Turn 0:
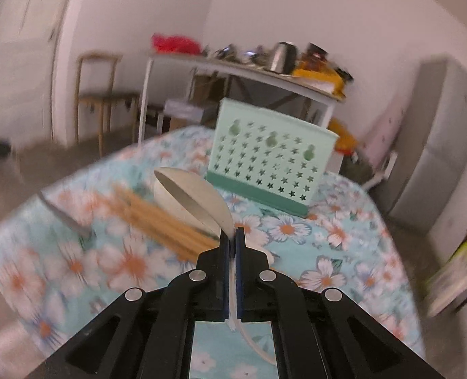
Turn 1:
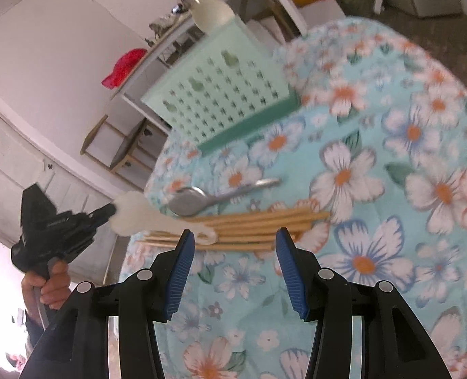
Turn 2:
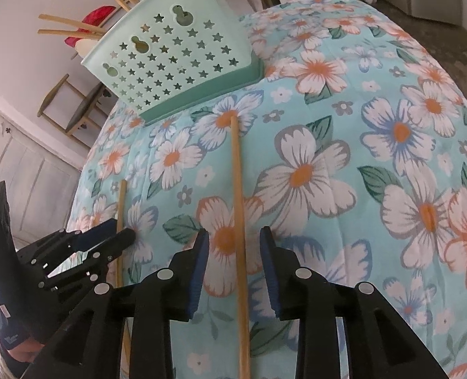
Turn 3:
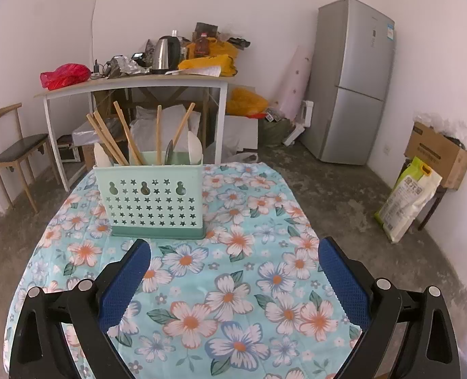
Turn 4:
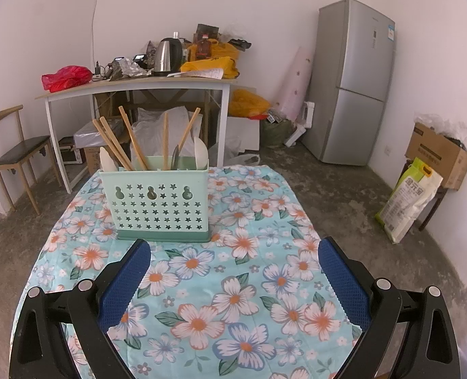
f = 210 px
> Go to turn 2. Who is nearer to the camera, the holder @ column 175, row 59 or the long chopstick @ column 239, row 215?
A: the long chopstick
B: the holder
A
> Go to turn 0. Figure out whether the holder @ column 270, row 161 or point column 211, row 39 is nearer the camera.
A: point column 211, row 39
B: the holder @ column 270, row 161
B
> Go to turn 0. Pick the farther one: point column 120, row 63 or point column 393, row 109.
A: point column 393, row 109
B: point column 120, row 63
A
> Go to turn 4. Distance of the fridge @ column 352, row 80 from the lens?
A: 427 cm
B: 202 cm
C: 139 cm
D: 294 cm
C
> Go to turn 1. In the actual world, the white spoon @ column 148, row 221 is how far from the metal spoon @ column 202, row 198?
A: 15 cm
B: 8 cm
B
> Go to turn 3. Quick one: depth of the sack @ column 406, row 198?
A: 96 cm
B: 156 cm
A
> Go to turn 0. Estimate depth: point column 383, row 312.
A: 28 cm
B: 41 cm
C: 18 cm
C
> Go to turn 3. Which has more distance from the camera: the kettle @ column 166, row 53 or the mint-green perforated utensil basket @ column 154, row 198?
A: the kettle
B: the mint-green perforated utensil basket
A
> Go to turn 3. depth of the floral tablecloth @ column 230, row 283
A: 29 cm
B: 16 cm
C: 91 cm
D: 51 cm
A
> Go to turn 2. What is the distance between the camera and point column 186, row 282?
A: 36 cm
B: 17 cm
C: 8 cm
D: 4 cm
C
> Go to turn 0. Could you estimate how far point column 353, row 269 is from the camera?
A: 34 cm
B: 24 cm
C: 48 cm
B
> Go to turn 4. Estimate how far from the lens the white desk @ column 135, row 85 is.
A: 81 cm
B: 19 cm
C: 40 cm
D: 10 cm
A
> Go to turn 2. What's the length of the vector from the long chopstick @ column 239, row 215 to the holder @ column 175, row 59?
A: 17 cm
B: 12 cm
A
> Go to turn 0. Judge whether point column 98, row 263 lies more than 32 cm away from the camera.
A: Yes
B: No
B
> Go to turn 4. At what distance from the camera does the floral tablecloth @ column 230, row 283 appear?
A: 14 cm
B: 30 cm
B
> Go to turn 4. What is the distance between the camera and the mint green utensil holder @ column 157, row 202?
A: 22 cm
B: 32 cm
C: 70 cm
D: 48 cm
B
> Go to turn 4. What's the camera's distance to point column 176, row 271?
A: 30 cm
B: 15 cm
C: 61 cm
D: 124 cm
A
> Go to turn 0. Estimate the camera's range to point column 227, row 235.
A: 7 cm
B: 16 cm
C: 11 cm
C
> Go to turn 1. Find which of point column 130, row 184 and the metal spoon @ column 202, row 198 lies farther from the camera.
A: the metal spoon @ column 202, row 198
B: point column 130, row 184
B
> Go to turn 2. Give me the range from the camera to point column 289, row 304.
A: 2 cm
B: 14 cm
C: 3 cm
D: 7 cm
D
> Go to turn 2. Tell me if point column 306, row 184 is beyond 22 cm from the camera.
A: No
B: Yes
A
